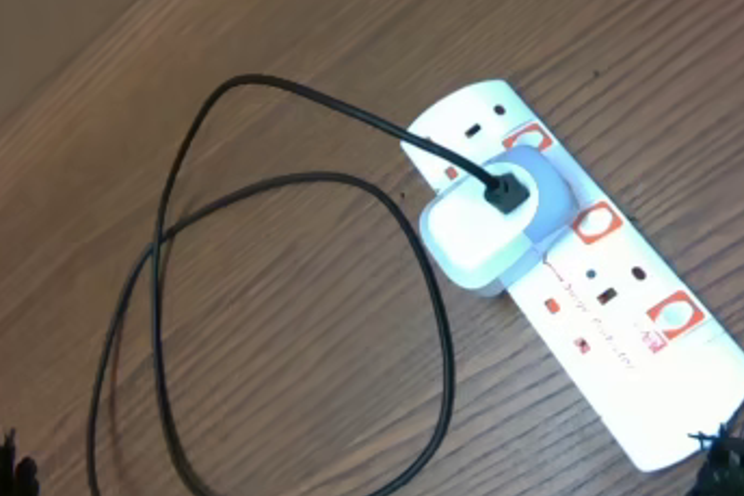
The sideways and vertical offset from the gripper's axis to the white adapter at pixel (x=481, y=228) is 0.054m right and 0.067m down.
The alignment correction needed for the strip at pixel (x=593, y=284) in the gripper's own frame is 0.105m right and 0.091m down.
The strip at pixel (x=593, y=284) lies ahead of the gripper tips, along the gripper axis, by 0.206m.
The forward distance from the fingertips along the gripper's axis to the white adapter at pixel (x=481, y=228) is 0.215m.
